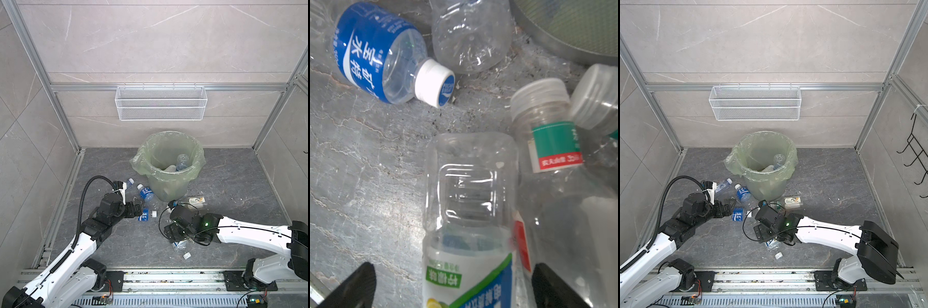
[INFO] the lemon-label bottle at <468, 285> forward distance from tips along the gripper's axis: 0.7 cm
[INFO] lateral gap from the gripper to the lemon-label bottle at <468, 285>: right 0.9 cm
